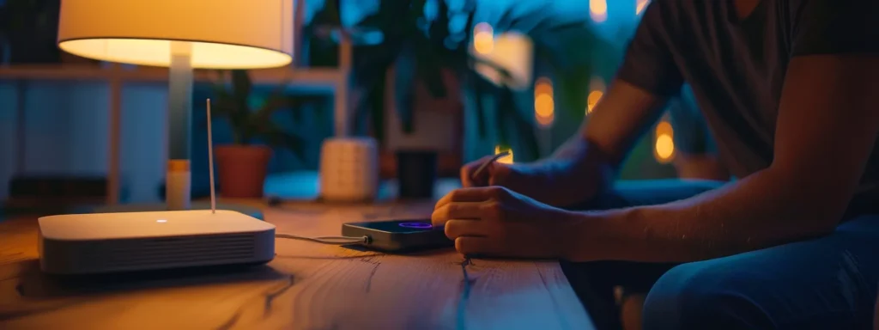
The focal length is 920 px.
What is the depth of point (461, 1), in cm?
174.4
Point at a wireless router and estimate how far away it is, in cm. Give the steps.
Position in the image: (154, 239)
Edge pixels: (39, 246), (273, 229)
Size in pixels = √((273 - 39)² + (246 - 229)²) = 235 px
Physical size ≈ 20.5 cm
Distance from the camera = focal length × physical size / size in pixels = 920 × 20.5 / 235 = 80.3 cm
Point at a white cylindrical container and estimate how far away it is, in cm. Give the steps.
Position in the image: (349, 169)
Edge pixels: (344, 200), (354, 137)
Size in pixels = √((354 - 344)² + (200 - 137)²) = 64 px
Physical size ≈ 10.5 cm
Distance from the camera = focal length × physical size / size in pixels = 920 × 10.5 / 64 = 150.9 cm
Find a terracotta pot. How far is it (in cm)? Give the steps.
Position in the image: (242, 170)
Edge pixels: (230, 197), (252, 145)
Size in pixels = √((252 - 230)² + (197 - 145)²) = 56 px
Physical size ≈ 9.4 cm
Distance from the camera = focal length × physical size / size in pixels = 920 × 9.4 / 56 = 154.4 cm
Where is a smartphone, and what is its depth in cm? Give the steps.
Position in the image: (399, 235)
Edge pixels: (342, 231), (453, 241)
Size in pixels = √((453 - 342)² + (241 - 231)²) = 111 px
Physical size ≈ 11.6 cm
Distance from the camera = focal length × physical size / size in pixels = 920 × 11.6 / 111 = 96.1 cm
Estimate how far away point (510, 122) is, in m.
1.768
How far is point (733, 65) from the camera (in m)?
1.255
